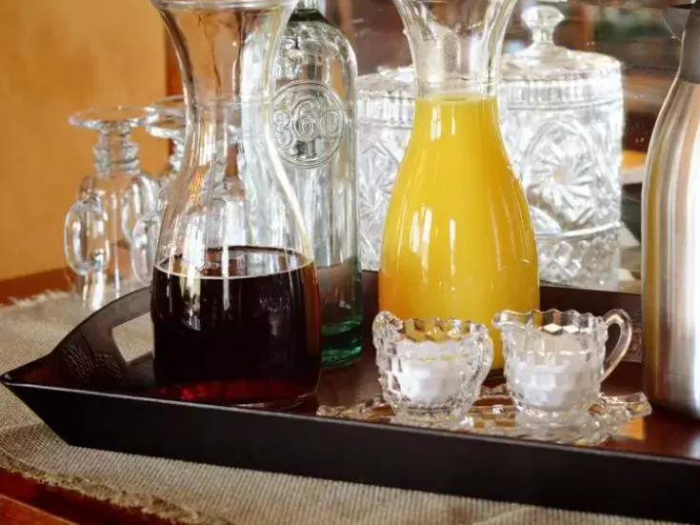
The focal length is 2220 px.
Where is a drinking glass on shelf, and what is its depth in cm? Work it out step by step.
Pixel: (108, 206)
Edge pixels: (97, 308), (119, 107)
Apparent size = sqrt((119 - 97)^2 + (308 - 107)^2) = 202 px
Real size: about 16.2 cm
Depth = focal length * real size / apparent size = 2220 * 16.2 / 202 = 178.0 cm
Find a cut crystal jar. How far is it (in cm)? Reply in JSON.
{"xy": [566, 148], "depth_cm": 178.1}
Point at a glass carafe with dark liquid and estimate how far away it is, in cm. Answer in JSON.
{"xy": [233, 214], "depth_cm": 139.8}
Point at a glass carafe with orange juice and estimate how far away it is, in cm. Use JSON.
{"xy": [455, 162], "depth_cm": 142.5}
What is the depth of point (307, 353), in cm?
139.9
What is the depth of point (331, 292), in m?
1.507
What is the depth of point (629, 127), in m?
1.926
